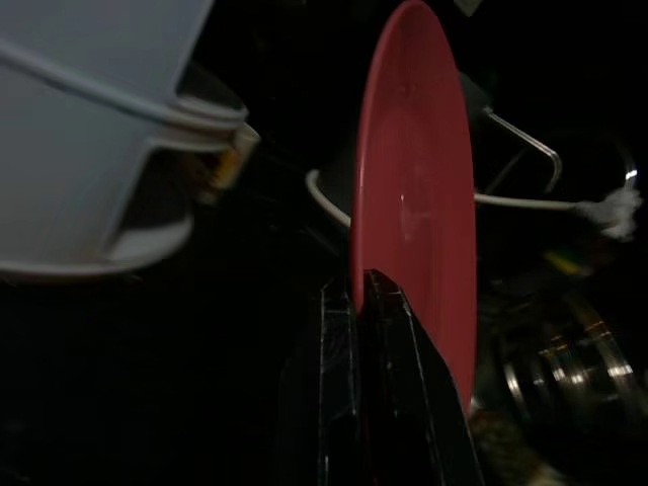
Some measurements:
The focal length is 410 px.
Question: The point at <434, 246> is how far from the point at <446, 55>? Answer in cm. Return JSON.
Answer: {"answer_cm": 10.1}

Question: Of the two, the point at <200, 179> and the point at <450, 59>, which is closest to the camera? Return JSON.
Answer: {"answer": "point at <450, 59>"}

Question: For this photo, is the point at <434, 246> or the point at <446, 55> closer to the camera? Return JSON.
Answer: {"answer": "point at <446, 55>"}

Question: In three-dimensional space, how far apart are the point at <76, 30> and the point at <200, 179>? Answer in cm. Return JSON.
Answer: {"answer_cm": 25.1}

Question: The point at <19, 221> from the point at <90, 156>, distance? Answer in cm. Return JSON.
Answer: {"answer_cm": 4.7}

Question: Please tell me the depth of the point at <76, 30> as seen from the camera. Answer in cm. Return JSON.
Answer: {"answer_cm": 17.2}

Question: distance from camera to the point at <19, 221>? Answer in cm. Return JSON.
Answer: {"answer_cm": 20.0}

